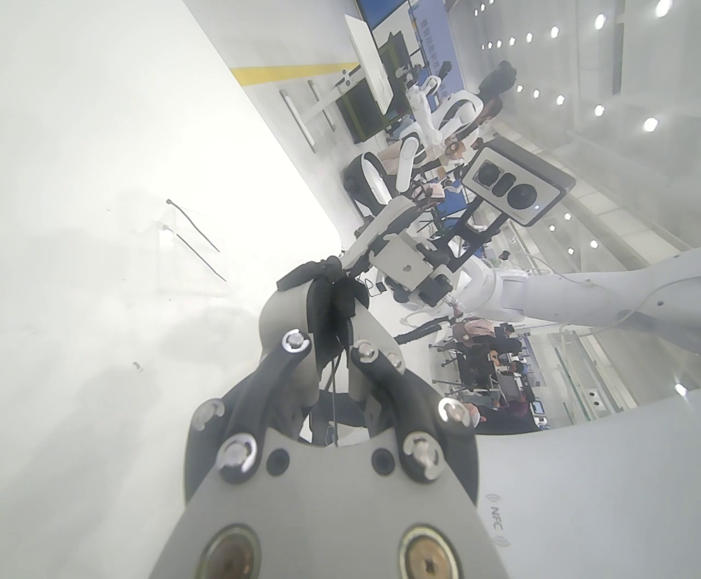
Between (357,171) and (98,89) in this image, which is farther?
(357,171)

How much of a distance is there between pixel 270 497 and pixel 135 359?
11.05 inches

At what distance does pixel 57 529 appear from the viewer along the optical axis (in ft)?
0.608

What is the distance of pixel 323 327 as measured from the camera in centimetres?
12.0

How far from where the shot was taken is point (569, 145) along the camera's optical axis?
451.1 cm

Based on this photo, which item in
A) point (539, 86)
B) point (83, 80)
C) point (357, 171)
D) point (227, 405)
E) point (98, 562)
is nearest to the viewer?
point (227, 405)

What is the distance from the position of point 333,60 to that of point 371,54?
1.532 meters

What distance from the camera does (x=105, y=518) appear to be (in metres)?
0.206

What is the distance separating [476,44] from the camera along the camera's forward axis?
191.89 inches

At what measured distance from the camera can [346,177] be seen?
2405mm

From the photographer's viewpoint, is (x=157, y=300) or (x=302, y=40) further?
(x=302, y=40)

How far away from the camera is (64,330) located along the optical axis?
0.217 meters

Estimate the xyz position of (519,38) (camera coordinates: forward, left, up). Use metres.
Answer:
(4.583, -3.434, 4.676)

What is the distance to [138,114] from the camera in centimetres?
32.0

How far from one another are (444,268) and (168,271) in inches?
12.27

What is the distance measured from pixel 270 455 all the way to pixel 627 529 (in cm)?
30.1

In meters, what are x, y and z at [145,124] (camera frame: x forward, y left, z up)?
(0.326, 0.255, 0.217)

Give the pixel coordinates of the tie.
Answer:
(334, 383)
